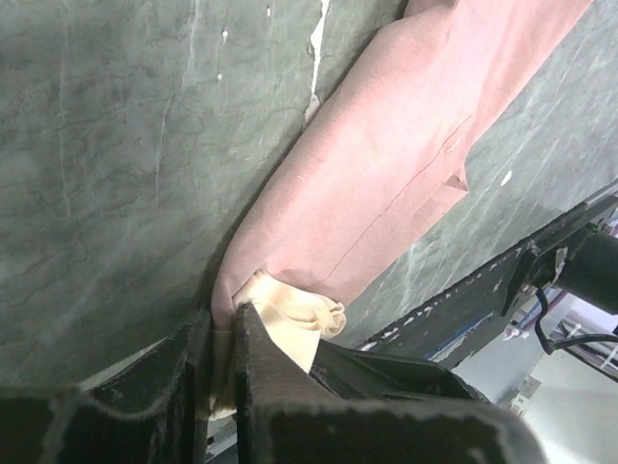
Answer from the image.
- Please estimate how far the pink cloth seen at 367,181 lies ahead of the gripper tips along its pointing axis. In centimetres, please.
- Approximately 4.5 centimetres.
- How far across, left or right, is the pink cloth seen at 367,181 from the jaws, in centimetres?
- Estimate: 5.1 centimetres to the right.
